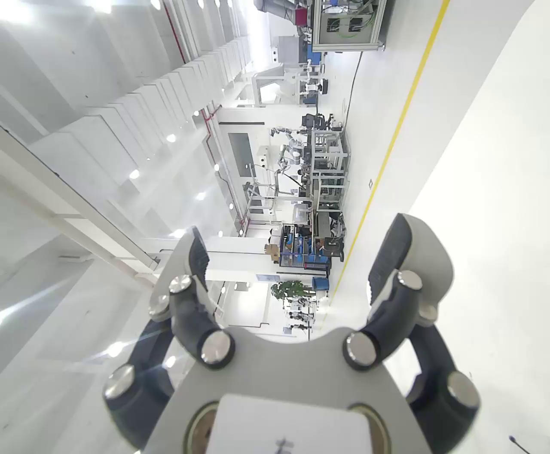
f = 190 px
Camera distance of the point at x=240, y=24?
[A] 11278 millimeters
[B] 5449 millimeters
[B] 5449 millimeters
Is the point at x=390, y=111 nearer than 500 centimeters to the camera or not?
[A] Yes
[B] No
[A] Yes
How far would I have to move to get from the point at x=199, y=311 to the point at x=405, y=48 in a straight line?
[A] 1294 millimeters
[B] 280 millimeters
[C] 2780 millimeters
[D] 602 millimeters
[C] 2780 millimeters
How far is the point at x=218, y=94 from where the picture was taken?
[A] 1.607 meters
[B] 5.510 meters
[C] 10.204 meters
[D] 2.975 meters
[B] 5.510 meters
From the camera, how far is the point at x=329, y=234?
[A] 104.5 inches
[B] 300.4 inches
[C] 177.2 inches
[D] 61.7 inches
[C] 177.2 inches
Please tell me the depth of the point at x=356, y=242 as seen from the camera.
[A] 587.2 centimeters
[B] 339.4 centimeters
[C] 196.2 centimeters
[B] 339.4 centimeters
